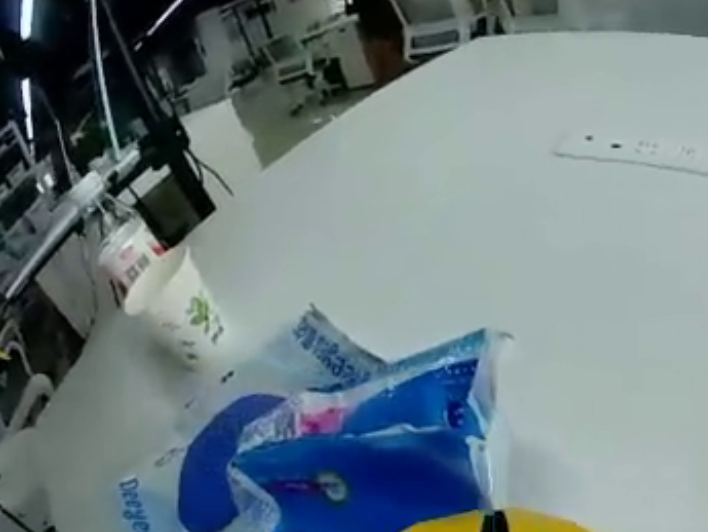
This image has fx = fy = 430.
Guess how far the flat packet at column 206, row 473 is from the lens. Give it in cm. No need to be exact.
about 25 cm
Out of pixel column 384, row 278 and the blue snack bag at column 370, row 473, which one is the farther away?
pixel column 384, row 278
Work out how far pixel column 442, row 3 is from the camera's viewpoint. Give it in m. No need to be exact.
about 2.46 m
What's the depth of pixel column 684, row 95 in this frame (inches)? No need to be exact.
about 15 in
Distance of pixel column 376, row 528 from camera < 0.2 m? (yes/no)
yes
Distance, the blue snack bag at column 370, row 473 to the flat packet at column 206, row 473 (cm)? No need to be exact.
about 16 cm
